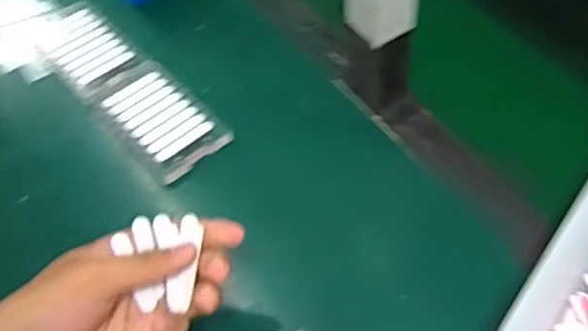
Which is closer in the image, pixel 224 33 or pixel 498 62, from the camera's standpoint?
pixel 224 33

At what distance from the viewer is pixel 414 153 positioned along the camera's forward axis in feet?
1.786

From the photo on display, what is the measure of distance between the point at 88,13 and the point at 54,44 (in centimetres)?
4.4

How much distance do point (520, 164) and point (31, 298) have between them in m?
0.590

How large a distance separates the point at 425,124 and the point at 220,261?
246 mm

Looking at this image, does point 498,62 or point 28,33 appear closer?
point 28,33

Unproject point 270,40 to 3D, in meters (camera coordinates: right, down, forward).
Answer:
(-0.021, -0.130, 0.625)

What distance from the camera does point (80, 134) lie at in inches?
23.27

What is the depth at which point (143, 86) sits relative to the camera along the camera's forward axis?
1.970ft

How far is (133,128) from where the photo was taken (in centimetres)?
58.2

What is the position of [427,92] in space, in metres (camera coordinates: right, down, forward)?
(0.177, -0.097, 0.770)

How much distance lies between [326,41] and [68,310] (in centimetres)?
34.8

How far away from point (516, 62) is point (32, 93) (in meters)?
0.557

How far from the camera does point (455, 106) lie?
0.772 meters

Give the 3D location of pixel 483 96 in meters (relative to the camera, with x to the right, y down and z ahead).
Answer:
(0.255, -0.093, 0.770)

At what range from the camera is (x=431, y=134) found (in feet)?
1.787

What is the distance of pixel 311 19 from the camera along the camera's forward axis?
63.7cm

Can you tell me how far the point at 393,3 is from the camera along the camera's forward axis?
0.448 meters

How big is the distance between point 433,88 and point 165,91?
0.344 metres

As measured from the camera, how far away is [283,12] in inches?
25.49
